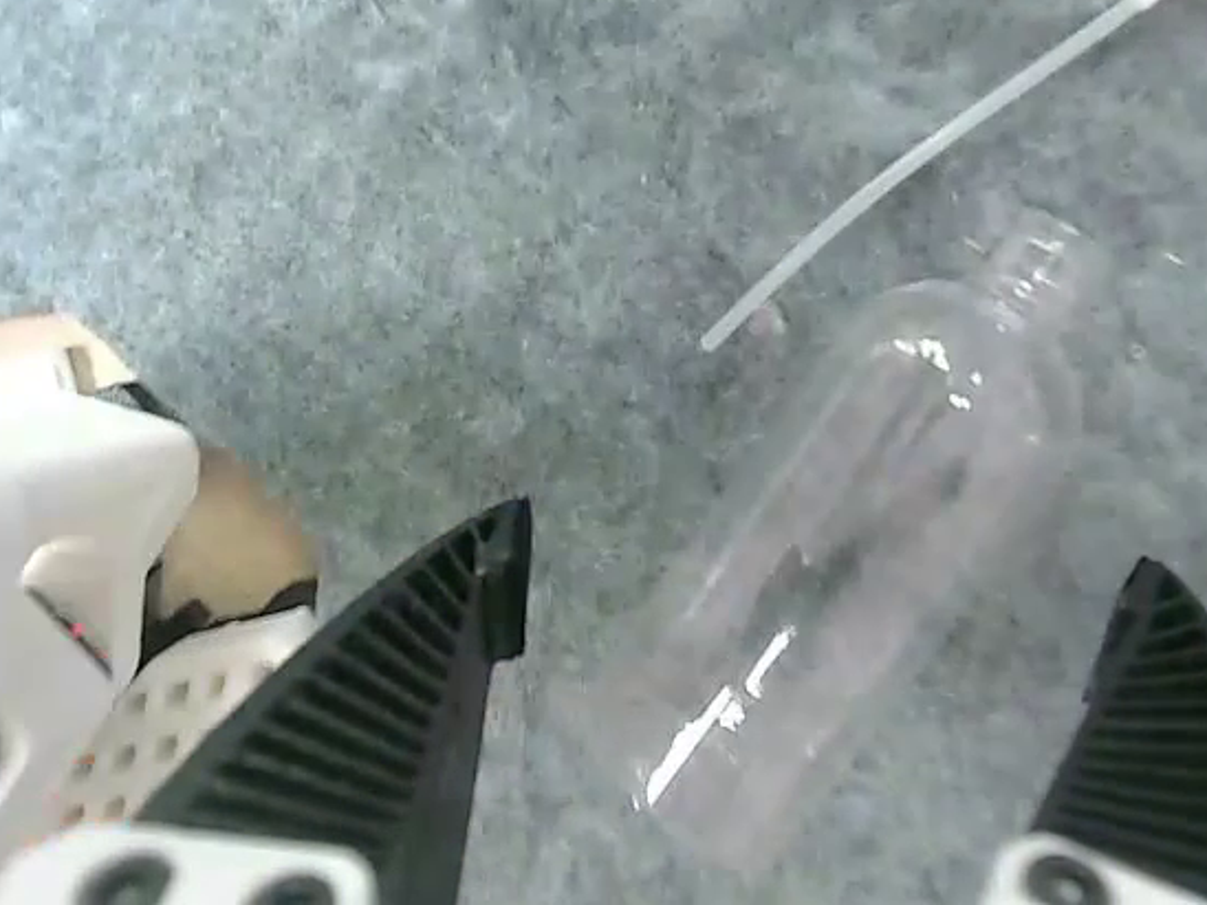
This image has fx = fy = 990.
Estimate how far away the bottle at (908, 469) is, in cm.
18.8
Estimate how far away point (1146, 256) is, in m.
0.176
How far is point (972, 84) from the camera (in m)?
0.176
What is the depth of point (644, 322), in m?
0.187
